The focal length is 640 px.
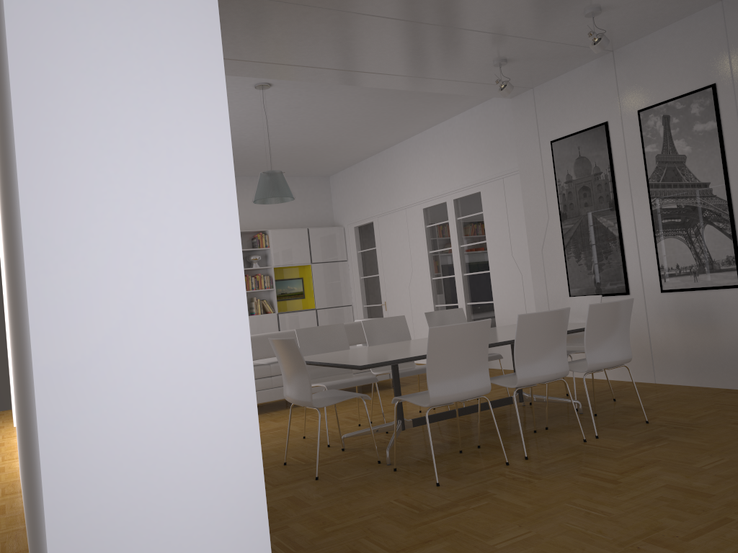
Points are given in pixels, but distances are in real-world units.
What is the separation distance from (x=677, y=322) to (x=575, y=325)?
1.35 metres

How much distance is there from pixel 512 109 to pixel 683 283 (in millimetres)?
2956

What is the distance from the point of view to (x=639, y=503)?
10.2 feet

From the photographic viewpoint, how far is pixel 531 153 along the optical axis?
7458mm

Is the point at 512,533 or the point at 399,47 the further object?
the point at 399,47

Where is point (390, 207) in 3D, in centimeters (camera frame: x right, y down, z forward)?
(36, -92, 1048)

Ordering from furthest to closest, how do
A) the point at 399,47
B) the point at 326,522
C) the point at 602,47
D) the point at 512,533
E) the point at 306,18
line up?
1. the point at 399,47
2. the point at 602,47
3. the point at 306,18
4. the point at 326,522
5. the point at 512,533

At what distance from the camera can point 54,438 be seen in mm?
1130

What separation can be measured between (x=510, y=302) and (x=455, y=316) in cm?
202

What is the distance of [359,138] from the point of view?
31.4 ft

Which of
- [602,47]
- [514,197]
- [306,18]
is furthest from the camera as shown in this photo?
[514,197]

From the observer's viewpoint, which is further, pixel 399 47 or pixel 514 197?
pixel 514 197

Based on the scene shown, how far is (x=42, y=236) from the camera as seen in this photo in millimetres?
1150

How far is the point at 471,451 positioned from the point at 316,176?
27.5 ft

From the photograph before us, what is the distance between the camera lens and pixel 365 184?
1114cm

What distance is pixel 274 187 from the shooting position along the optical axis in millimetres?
6583

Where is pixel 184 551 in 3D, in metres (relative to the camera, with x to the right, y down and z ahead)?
(-0.35, 0.55, 1.22)

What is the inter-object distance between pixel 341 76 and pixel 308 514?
14.0 ft

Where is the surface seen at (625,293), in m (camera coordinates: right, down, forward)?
(2.59, 0.31, 6.46)

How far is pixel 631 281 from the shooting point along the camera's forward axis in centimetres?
639

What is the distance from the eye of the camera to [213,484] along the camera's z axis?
126cm

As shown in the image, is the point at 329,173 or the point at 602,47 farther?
the point at 329,173

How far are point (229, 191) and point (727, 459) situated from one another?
11.6ft
